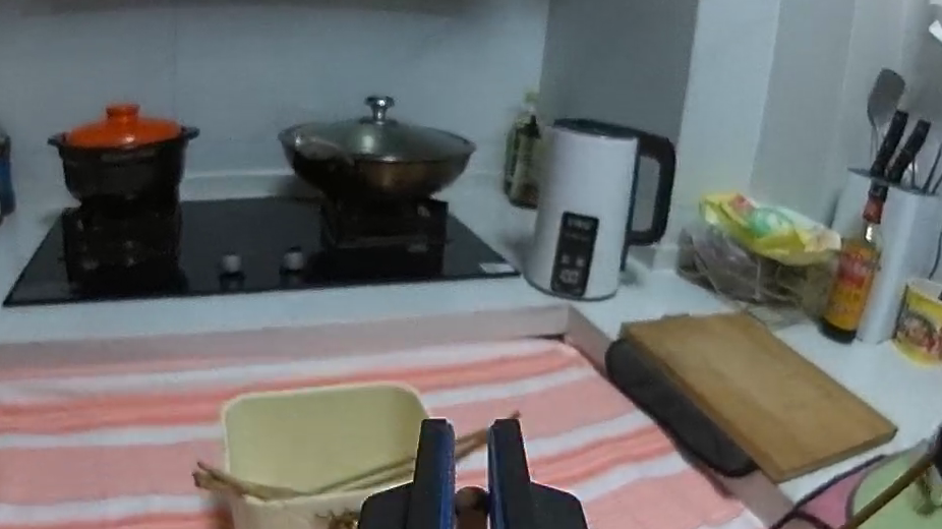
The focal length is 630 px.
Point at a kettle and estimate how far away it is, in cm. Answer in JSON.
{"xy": [585, 236], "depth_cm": 84.2}
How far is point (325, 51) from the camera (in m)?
1.16
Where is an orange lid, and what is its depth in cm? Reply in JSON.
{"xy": [122, 126], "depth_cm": 81.1}
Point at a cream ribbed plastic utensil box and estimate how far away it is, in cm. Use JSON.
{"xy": [314, 438], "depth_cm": 50.2}
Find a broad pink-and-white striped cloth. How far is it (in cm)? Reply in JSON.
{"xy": [38, 503], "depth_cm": 45.3}
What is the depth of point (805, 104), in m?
0.91
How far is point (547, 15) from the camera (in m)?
1.29
